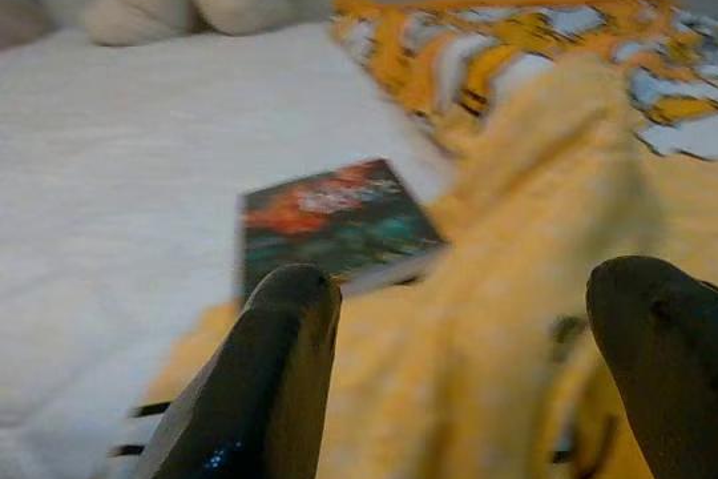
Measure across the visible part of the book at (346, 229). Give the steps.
True size ≈ 14.4 cm
Opposite edges: (238, 255), (423, 212)
Size in the image = √((423 - 238)² + (255 - 212)²) = 190 px
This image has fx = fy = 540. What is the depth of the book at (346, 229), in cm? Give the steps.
Depth = focal length · true size / size in the image = 540 · 14.4 / 190 = 40.9 cm
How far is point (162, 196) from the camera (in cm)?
55.3
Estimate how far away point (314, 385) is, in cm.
8.3
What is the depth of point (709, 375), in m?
0.07
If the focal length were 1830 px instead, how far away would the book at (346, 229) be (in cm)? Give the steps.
Depth = focal length · true size / size in the image = 1830 · 14.4 / 190 = 138.7 cm
